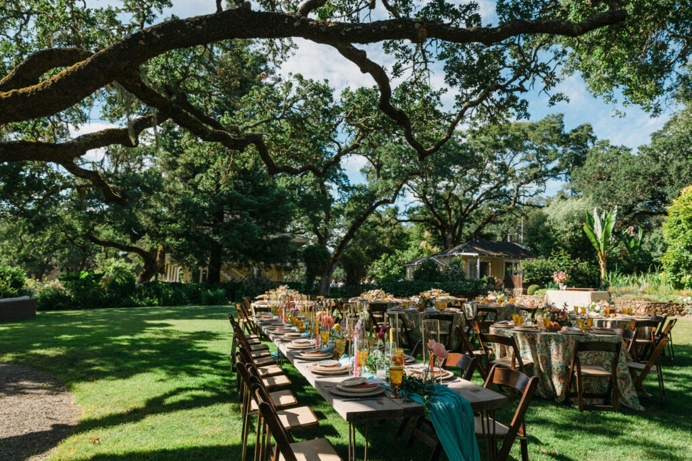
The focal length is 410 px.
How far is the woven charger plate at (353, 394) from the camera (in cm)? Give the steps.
Edges: (328, 391), (385, 391)
Actual span ≈ 39.0 cm
Span in pixels = 385 - 328 = 57 px
Depth = focal length * actual span / span in pixels = 410 * 39.0 / 57 = 280.5 cm
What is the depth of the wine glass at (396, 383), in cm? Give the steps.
Edges: (396, 365), (396, 398)
Actual span ≈ 22.8 cm
Span in pixels = 398 - 365 = 33 px
Depth = focal length * actual span / span in pixels = 410 * 22.8 / 33 = 283.3 cm
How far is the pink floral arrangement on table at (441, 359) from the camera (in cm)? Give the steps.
Edges: (429, 339), (434, 378)
Actual span ≈ 28.9 cm
Span in pixels = sqrt((434 - 429)^2 + (378 - 339)^2) = 39 px
Depth = focal length * actual span / span in pixels = 410 * 28.9 / 39 = 303.8 cm
